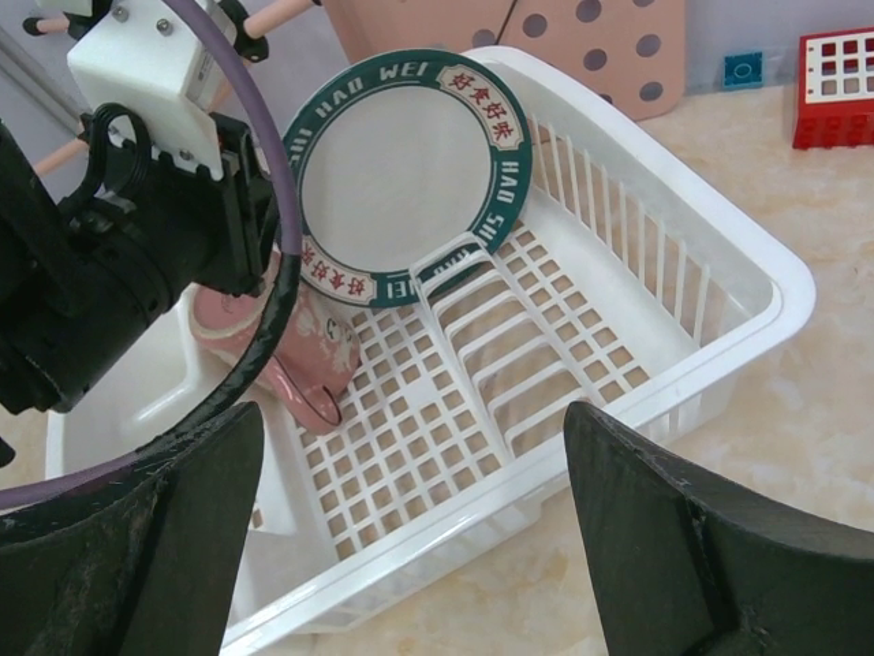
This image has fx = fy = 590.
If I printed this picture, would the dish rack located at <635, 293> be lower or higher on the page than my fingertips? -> Higher
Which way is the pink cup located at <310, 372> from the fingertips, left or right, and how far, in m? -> Left: 0.085m
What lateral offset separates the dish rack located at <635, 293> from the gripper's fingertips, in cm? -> Right: 15.4cm
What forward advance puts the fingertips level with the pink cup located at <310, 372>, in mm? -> 184mm
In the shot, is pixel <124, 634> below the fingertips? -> Yes
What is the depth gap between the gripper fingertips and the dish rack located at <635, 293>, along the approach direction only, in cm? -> 21.7cm
